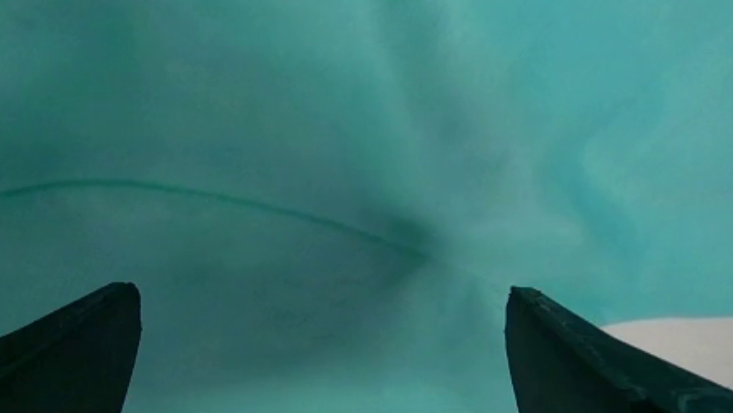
Is the gripper lined up with the light teal t-shirt located at (331, 81) to within 0.7 inches? Yes or no? No.
